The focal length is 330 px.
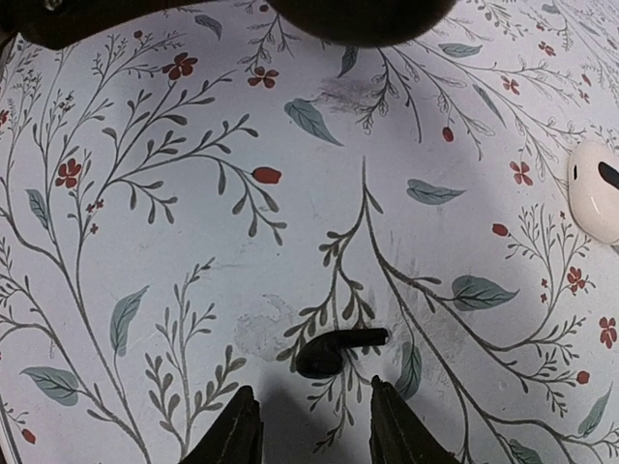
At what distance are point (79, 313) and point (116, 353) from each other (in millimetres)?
23

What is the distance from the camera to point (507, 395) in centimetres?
10.3

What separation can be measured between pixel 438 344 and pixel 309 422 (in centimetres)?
5.4

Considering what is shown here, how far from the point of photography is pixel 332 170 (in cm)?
13.0

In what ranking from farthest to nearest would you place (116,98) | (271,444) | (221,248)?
1. (116,98)
2. (221,248)
3. (271,444)

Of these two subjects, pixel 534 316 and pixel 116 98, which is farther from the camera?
pixel 116 98

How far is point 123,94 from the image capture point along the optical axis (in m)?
0.140

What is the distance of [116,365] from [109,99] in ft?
0.419

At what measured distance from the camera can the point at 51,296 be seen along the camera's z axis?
0.106 meters

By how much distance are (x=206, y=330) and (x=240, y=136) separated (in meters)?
0.079

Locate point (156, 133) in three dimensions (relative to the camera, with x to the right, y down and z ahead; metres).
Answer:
(-0.069, -0.043, 0.133)

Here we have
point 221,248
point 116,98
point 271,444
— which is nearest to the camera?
point 271,444

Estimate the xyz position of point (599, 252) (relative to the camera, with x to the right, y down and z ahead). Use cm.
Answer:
(14.8, 1.2, 12.4)

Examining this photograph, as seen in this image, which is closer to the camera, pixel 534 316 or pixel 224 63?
pixel 534 316

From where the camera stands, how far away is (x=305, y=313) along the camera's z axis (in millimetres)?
111

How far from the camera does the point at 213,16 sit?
0.530ft

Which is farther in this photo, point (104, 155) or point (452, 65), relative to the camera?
point (452, 65)

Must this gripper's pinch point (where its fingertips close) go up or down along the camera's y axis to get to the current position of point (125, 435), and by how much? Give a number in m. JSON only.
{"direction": "down", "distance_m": 0.023}

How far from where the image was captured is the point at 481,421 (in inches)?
3.92

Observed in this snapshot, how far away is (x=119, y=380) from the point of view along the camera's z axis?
99 mm

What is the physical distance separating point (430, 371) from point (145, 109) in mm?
166

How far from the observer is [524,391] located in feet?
0.339

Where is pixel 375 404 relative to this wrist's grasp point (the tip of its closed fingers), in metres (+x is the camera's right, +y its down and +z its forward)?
(0.020, 0.004, 0.002)

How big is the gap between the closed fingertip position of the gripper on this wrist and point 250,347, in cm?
2.8

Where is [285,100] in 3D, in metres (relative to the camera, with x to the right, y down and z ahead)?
(-0.011, -0.058, 0.141)

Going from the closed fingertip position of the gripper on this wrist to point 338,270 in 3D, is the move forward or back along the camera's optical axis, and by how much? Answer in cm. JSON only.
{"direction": "forward", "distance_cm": 2.4}
